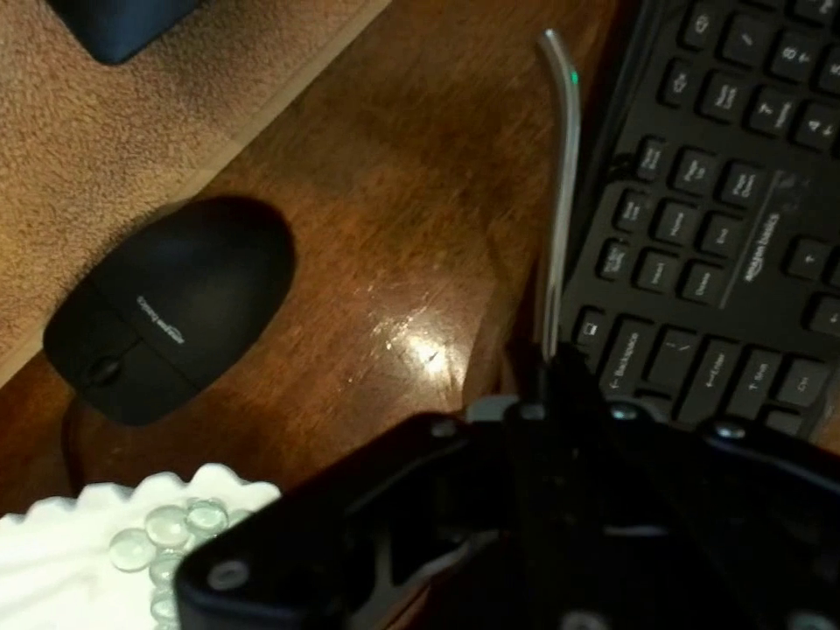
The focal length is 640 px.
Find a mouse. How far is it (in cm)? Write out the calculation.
Location: (175, 306)
Edge pixels: (75, 392), (279, 214)
Span in pixels = √((279 - 75)² + (392 - 214)²) = 271 px
Real span ≈ 10.5 cm
Distance = focal length × real span / span in pixels = 640 × 10.5 / 271 = 24.8 cm
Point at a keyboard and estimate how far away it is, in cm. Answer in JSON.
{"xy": [784, 219], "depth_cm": 24.3}
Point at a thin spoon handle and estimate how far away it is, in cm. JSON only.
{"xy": [565, 166], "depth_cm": 16.1}
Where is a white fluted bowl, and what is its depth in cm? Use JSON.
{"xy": [31, 560], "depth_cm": 26.2}
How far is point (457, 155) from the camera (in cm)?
24.6
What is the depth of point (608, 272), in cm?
24.0
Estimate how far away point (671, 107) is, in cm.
22.7
